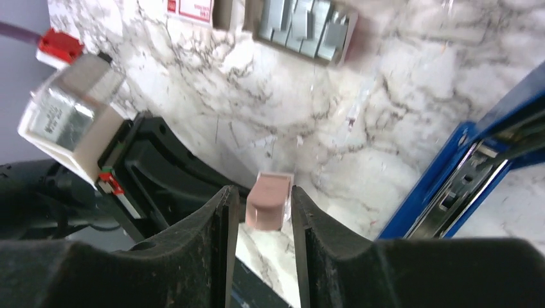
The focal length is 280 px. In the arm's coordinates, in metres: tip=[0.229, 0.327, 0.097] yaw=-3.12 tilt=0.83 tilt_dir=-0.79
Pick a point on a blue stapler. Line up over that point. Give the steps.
Blue stapler: pixel (494, 145)
Where the gripper would land: (332, 153)
Offset right in the picture ≈ 0.095 m
Offset up in the picture ≈ 0.027 m
Picture right, in the arm's axes = (cos(yaw), sin(yaw)) = (cos(-3.12), sin(-3.12)) = (-1.000, -0.022)
Picture up, in the arm's axes = (-sin(yaw), cos(yaw)) = (0.022, -1.000)
Move = offset right × picture right + offset up × picture up = 0.095 × (-1.000, -0.022) + 0.027 × (0.022, -1.000) = (-0.094, -0.029) m
Target = tip + move = (0.229, 0.327) + (-0.094, -0.029) = (0.135, 0.298) m
Distance to move = √((-0.094)² + (-0.029)²) = 0.098 m
Lined up before moving (within 0.02 m)? 0.098 ≥ 0.02, so no
